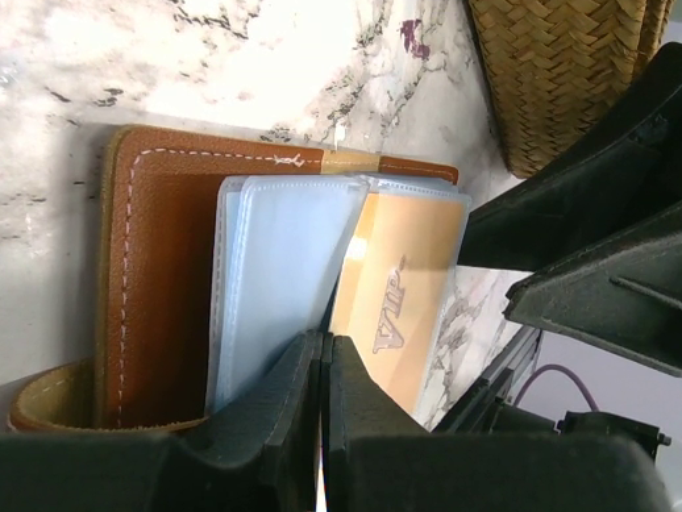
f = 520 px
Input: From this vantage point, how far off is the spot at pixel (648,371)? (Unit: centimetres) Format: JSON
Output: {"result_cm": 68.5}
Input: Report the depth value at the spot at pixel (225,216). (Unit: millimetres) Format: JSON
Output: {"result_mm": 91}
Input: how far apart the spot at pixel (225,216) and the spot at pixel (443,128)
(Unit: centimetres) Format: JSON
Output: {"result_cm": 14.2}
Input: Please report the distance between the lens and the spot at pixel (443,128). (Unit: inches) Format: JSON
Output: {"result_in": 8.3}
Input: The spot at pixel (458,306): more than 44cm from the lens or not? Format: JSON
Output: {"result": false}
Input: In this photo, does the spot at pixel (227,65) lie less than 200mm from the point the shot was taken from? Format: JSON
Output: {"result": true}
